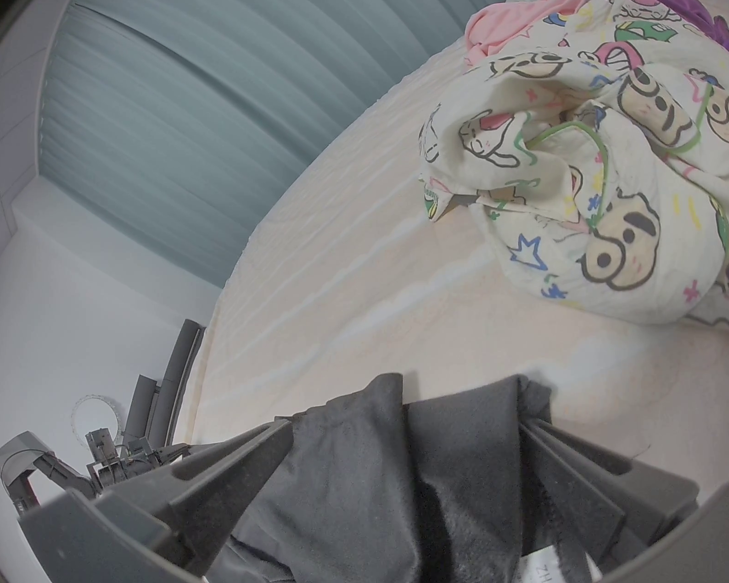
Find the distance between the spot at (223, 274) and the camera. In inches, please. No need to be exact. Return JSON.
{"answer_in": 89}

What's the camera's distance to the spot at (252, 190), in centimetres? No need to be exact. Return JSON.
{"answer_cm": 153}

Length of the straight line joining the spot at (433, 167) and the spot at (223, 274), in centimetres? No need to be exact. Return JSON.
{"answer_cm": 259}

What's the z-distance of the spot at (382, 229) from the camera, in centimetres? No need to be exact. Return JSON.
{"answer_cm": 23}

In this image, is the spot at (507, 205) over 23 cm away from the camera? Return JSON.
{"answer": false}

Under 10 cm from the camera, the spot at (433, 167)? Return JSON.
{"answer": false}

